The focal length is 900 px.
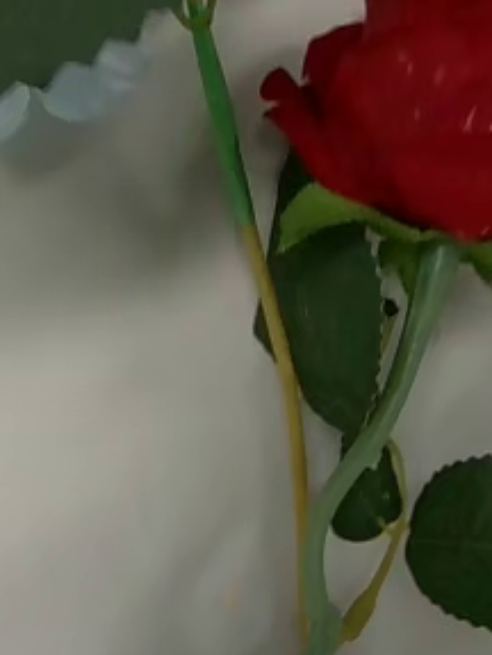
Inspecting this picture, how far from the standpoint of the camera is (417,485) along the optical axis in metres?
0.23

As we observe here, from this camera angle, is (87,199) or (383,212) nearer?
(383,212)

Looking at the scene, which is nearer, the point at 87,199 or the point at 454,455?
the point at 87,199

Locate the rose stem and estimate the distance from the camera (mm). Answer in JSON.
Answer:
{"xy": [320, 558], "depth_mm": 208}

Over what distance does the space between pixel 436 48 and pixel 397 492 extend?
0.317 ft

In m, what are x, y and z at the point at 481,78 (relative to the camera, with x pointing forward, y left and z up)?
(0.152, -0.041, 0.043)

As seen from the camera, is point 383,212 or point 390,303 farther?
point 390,303

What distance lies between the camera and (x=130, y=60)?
19.1cm

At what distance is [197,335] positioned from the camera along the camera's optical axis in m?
0.21

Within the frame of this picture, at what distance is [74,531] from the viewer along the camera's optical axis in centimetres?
20.4

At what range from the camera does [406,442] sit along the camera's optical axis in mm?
227

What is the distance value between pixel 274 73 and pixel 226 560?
0.11 m

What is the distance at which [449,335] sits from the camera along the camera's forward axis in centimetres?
22.7

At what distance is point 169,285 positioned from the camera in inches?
8.05

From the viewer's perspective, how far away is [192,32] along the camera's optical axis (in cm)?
19.3

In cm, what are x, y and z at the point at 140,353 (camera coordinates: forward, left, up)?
(20.4, 2.4, -0.5)

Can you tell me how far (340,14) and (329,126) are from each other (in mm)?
57
